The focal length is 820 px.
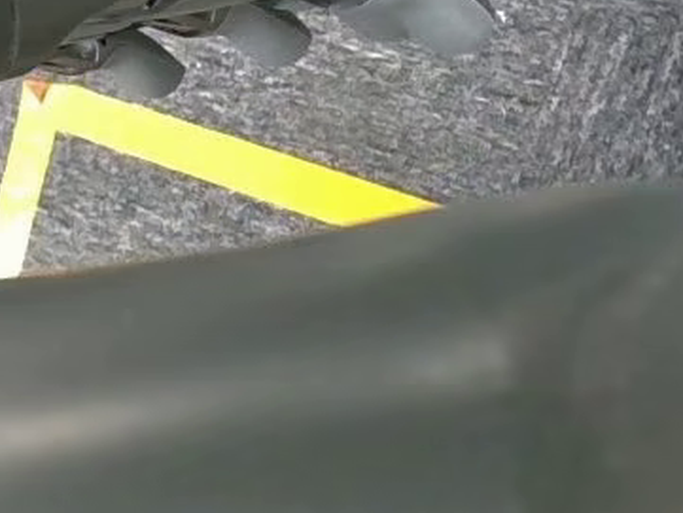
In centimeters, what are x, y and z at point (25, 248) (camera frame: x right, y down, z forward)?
(-28.5, -0.7, 70.9)

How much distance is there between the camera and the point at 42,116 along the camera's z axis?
68.8 centimetres

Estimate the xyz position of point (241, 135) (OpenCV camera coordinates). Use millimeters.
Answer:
(-82, -97, 650)

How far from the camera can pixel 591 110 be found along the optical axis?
58.9cm

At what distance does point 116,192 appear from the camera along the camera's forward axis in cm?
68.1

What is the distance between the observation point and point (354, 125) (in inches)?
24.72

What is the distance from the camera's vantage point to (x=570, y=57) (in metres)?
0.588

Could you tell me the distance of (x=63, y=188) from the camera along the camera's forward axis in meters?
0.692

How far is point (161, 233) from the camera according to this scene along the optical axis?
675mm

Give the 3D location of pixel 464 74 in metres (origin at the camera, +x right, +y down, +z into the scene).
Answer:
(0.087, -0.133, 0.605)

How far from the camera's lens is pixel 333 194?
0.638 m

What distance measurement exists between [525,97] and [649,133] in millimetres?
86

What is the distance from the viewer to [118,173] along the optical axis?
0.678 metres
